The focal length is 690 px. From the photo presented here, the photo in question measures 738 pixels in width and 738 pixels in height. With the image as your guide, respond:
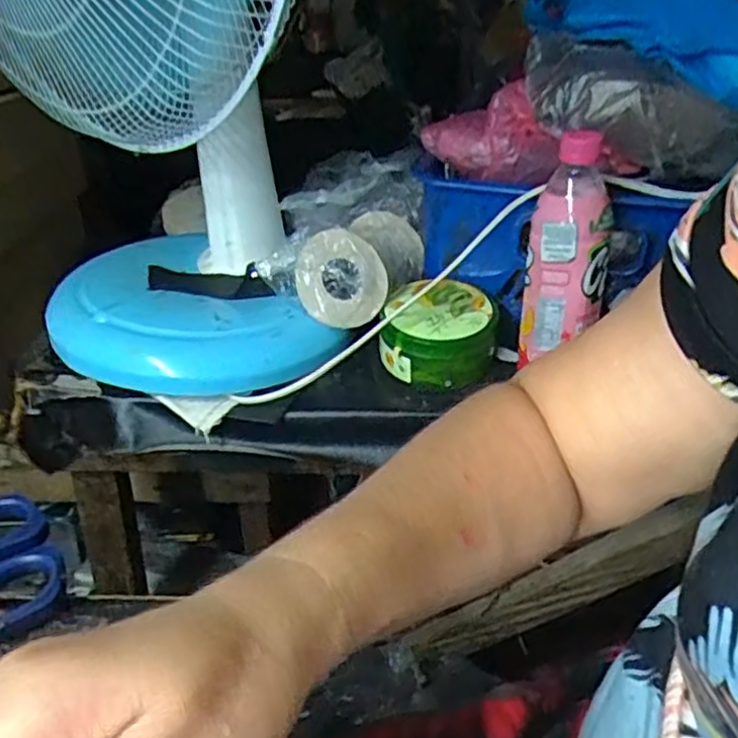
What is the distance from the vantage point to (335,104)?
128.8cm

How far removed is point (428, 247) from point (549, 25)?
227mm

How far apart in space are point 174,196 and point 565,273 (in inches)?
25.42

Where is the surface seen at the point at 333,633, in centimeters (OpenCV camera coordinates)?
(-1.1, 7.8, 20.3)

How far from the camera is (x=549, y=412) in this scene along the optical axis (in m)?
0.319

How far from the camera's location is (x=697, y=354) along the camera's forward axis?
0.834 feet

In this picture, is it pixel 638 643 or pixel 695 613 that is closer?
pixel 695 613

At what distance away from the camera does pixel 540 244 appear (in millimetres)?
534

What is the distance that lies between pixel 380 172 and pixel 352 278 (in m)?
0.152

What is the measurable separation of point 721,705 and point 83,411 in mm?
533

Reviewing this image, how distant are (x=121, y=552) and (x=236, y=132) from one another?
41.5cm

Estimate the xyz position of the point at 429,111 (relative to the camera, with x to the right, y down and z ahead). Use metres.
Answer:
(0.105, -0.448, 1.207)

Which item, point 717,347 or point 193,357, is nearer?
point 717,347

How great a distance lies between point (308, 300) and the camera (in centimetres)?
62.5

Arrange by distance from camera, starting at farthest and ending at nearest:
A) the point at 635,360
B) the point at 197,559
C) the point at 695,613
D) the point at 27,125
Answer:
the point at 197,559, the point at 27,125, the point at 635,360, the point at 695,613

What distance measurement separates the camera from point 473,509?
283 millimetres

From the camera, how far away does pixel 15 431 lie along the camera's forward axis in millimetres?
617

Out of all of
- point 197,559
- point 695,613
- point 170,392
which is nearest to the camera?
point 695,613

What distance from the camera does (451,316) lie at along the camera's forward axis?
0.594 metres

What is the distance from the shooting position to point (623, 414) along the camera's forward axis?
11.37 inches

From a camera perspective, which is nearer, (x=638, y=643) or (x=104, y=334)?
(x=638, y=643)

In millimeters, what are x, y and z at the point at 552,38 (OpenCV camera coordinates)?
(165, -297, 623)

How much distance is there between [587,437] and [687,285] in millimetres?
79
